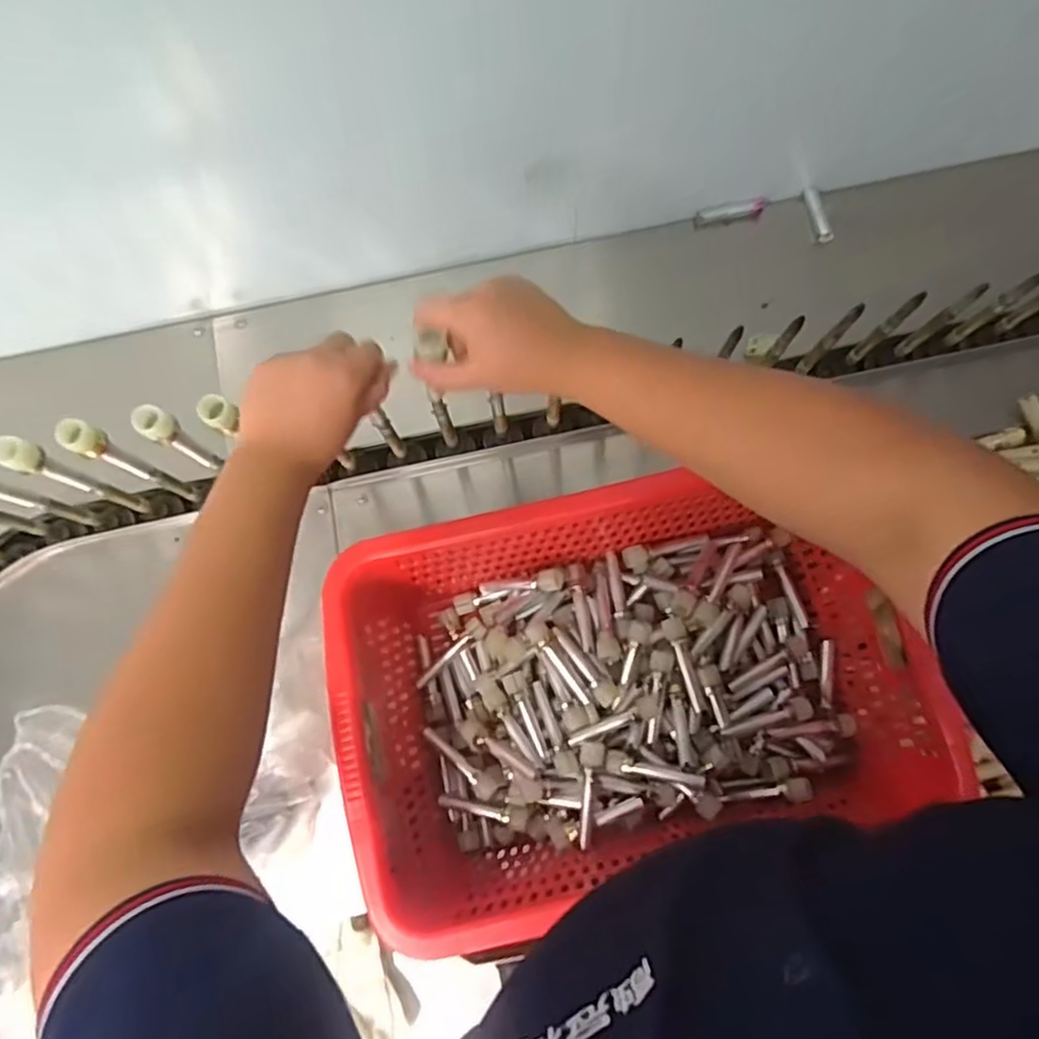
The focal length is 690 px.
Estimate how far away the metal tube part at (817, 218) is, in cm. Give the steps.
Edge pixels: (807, 186), (826, 243)
Actual size ≈ 6.4 cm
Size in the image = √((826 − 807)² + (243 − 186)²) = 60 px
Depth = focal length × actual size / size in the image = 690 × 6.4 / 60 = 73.6 cm
